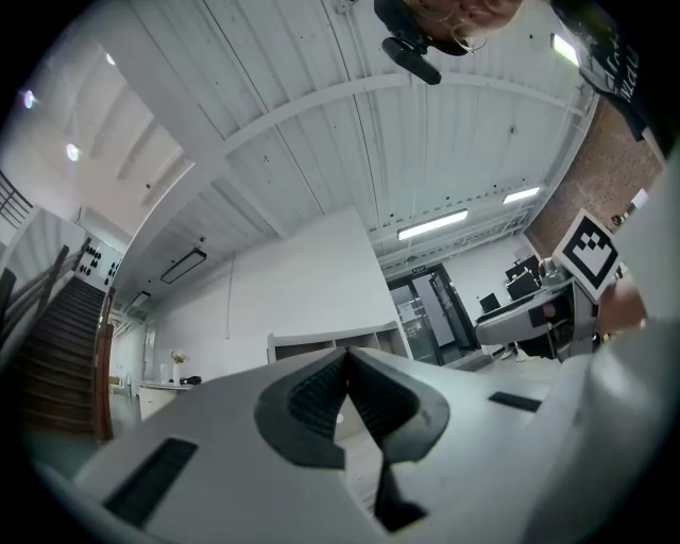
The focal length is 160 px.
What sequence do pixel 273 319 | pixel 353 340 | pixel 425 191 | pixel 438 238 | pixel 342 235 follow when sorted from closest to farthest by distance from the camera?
pixel 353 340 → pixel 273 319 → pixel 342 235 → pixel 425 191 → pixel 438 238

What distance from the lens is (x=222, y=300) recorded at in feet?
6.374

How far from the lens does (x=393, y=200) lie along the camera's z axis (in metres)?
2.095

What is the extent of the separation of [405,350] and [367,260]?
87.6 cm

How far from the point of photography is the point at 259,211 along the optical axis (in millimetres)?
1574

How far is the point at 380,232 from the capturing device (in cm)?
251.8

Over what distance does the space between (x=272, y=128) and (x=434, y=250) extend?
3.835 m

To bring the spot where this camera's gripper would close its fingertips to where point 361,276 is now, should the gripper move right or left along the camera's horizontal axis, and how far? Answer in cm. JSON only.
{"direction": "right", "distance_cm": 18.2}

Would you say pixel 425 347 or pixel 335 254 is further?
pixel 425 347

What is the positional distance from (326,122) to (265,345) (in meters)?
2.252

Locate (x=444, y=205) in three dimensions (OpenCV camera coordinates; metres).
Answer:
(1.741, -1.096, 2.331)

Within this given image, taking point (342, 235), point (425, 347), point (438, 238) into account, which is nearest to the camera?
point (342, 235)

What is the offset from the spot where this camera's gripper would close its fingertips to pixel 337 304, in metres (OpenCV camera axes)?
(-0.048, 0.263, 1.343)

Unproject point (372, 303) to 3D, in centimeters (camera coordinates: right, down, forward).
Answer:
(26.7, 29.0, 136.3)

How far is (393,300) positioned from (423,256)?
130.4 cm

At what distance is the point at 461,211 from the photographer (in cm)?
189.6

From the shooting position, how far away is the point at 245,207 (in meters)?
1.696

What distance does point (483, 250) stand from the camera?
3411mm

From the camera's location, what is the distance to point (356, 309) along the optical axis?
137.8 cm

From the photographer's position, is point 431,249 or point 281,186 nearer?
point 281,186

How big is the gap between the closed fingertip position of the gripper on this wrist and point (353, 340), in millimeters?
983

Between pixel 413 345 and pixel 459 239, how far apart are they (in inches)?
106.90

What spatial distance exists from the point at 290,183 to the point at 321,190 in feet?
1.201

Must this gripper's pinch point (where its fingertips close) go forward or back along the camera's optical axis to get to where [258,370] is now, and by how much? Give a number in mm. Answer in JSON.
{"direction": "back", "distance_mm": 40}

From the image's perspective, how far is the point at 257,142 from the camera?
3.749 feet

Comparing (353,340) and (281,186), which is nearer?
(353,340)

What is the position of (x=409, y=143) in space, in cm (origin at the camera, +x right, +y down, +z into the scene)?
(75.3, -140.4, 142.6)
